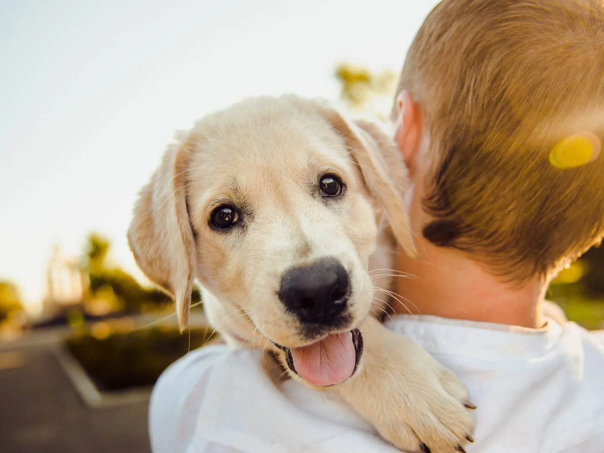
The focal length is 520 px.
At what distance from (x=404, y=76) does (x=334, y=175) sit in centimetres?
60

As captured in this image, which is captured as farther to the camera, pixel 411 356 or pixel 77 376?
pixel 77 376

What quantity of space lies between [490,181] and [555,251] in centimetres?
47

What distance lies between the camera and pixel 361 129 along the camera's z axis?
2.87 metres

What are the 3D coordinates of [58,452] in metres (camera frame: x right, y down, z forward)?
(-5.17, 4.82, 11.32)

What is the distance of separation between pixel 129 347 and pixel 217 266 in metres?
16.4

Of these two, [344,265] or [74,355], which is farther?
[74,355]

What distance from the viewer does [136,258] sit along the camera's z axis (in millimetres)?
2947

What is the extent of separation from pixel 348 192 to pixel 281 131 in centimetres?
46

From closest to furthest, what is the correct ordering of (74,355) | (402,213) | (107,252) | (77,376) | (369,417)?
(369,417) → (402,213) → (77,376) → (74,355) → (107,252)

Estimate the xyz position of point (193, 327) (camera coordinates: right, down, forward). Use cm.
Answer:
(-376, 352, 1824)

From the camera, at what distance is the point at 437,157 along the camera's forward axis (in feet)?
7.54

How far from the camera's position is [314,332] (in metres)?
2.11

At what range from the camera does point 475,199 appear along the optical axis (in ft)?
7.09

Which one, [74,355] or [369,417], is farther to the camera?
[74,355]

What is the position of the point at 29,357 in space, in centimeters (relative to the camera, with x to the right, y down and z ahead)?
(-1376, 664, 2688)

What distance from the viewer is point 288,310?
2.12 m

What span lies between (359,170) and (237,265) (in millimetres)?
850

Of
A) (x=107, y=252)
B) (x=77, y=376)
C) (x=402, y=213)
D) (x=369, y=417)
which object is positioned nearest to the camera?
(x=369, y=417)

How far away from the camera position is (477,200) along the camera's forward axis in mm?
2158

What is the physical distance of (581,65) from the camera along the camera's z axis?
6.59 feet

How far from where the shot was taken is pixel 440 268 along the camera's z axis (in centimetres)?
237

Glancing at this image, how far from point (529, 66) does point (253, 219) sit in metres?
1.38
